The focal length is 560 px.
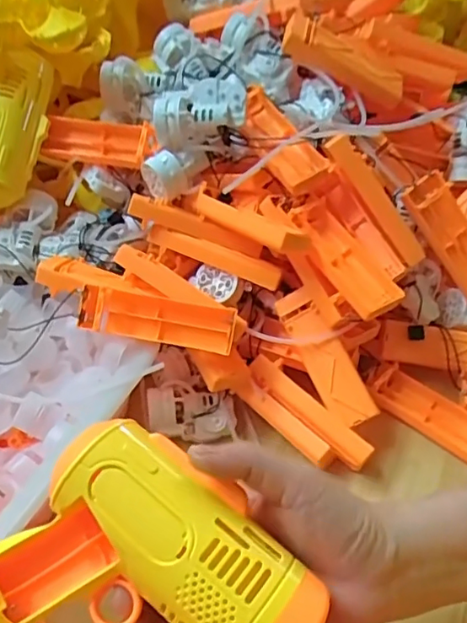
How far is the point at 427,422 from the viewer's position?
43.4cm

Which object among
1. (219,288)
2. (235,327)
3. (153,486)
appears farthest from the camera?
(219,288)

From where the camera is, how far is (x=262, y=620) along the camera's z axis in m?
0.226

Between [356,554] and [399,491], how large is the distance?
16.3cm

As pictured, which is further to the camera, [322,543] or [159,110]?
[159,110]

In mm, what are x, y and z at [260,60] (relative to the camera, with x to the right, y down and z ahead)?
(22, -207, 483)

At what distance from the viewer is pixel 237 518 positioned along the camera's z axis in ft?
0.835

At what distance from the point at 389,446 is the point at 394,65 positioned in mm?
323

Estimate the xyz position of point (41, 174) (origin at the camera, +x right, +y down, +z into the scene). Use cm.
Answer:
(-19.0, -13.5, 56.3)

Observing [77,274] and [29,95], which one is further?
[29,95]

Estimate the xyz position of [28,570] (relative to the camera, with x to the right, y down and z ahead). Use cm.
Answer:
(-10.2, 12.8, 26.9)

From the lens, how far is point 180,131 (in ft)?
1.434

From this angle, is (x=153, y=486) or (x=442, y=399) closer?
(x=153, y=486)

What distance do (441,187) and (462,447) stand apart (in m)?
0.200

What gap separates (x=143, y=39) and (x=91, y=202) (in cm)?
20.7

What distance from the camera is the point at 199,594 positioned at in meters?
0.231

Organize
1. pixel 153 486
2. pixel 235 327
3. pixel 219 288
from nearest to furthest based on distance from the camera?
pixel 153 486 < pixel 235 327 < pixel 219 288

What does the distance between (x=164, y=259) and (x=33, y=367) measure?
132 millimetres

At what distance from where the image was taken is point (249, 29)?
1.625 ft

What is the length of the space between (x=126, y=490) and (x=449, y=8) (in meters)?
0.894

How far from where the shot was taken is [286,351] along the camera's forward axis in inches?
17.48

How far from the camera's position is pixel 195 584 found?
0.232 m

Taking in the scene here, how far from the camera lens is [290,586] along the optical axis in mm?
238
